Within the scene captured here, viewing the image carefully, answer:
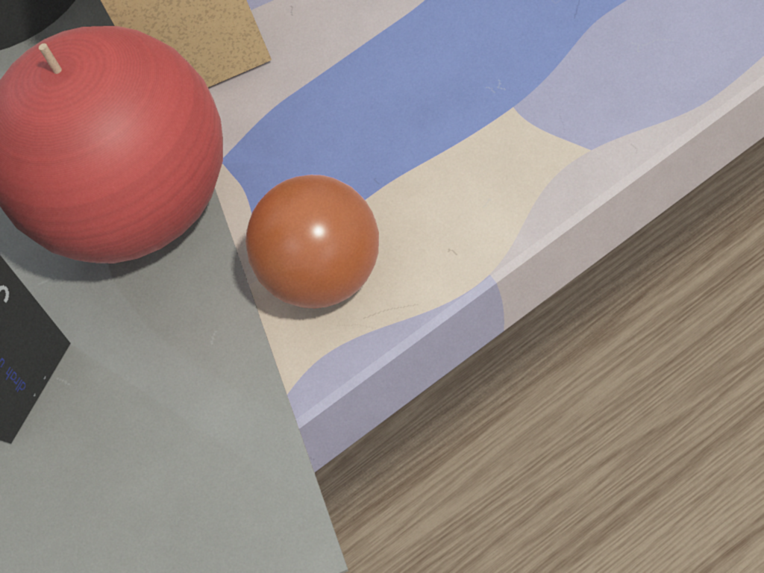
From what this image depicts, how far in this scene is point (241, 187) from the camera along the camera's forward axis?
1.493 feet

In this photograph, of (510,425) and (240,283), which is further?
(510,425)

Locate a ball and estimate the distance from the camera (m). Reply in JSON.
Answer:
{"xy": [312, 241], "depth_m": 0.389}

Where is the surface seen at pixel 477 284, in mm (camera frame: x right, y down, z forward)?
(29, -1, 410)

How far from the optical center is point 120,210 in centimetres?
40.3

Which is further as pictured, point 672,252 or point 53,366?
point 672,252

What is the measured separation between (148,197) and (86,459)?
80mm

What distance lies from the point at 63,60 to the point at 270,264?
87mm

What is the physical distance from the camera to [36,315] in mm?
414

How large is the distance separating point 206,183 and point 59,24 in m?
0.14

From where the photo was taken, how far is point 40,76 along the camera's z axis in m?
0.40

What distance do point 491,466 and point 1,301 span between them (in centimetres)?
75.2

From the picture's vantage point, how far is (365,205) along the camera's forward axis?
402 mm

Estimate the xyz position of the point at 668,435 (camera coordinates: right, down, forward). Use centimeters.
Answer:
(22.8, 11.8, 108.8)

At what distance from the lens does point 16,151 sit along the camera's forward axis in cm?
40.0

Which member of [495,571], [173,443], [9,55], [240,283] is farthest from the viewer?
[495,571]

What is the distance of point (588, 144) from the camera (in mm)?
430

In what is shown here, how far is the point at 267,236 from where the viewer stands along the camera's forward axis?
39.3cm
